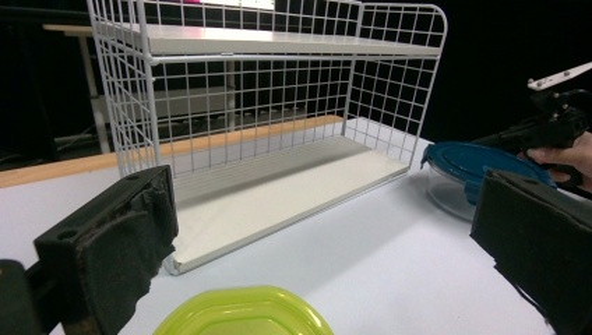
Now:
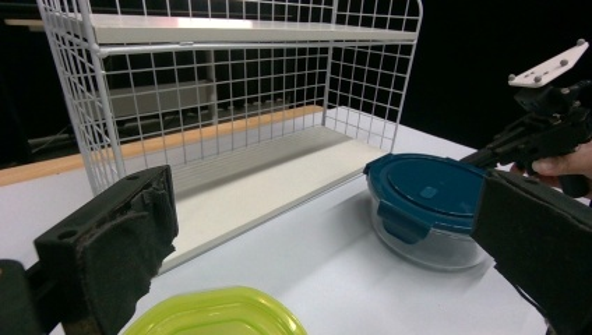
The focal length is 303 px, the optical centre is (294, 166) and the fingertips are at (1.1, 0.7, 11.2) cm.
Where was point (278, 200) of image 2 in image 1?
[299, 206]
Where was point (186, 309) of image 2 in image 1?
[217, 304]
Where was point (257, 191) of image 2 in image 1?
[279, 197]
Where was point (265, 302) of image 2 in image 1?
[291, 300]
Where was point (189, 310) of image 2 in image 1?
[220, 305]
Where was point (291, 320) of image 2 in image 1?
[316, 318]
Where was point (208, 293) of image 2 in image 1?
[238, 290]
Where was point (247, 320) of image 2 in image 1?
[274, 317]
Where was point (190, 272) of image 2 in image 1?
[215, 271]
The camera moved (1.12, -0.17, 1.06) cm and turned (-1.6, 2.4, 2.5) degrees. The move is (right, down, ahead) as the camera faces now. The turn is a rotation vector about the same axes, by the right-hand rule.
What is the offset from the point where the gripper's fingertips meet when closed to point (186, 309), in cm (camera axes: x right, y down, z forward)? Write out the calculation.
Same point in image 1: (217, 304)
Lens distortion: small
With the camera's turn undone = (217, 304) rotated by (1.6, -2.4, -2.5) degrees = (210, 299)
Parallax in x = 210 − 186 = 24 px
Pixels from centre = 210 − 294 = -84 px
Depth = (focal length × move right − pixels from centre × move ahead) ÷ parallax = (303 × 1.12 − (-84) × 1.06) ÷ 24 = (339.36 − (-89.04)) ÷ 24 = 428.4 ÷ 24 = 17.8 cm
Right of the camera = (x − centre x) × depth ÷ focal length = (186 − 294) × 17.8 ÷ 303 = -6.3 cm
Down from the camera = (y − centre y) × depth ÷ focal length = (309 − 166) × 17.8 ÷ 303 = 8.4 cm
From the fingertips = (right, down, depth) − fingertips = (-6.3, 8.4, 17.8) − (1.1, 0.7, 11.2) = (-7.4, 7.7, 6.6) cm
If I closed now, would that point be between the fingertips? no
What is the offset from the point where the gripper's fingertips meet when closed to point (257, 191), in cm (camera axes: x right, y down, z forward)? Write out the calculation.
Same point in image 1: (279, 197)
Lens distortion: small
With the camera's turn undone = (279, 197) rotated by (1.6, -2.4, -2.5) degrees = (267, 189)
Parallax in x = 267 − 257 = 10 px
Pixels from centre = 267 − 294 = -27 px
Depth = (focal length × move right − pixels from centre × move ahead) ÷ parallax = (303 × 1.12 − (-27) × 1.06) ÷ 10 = (339.36 − (-28.62)) ÷ 10 = 367.98 ÷ 10 = 36.8 cm
Right of the camera = (x − centre x) × depth ÷ focal length = (257 − 294) × 36.8 ÷ 303 = -4.5 cm
Down from the camera = (y − centre y) × depth ÷ focal length = (191 − 166) × 36.8 ÷ 303 = 3.0 cm
From the fingertips = (right, down, depth) − fingertips = (-4.5, 3.0, 36.8) − (1.1, 0.7, 11.2) = (-5.6, 2.3, 25.6) cm
If I closed now, would that point be between the fingertips? no
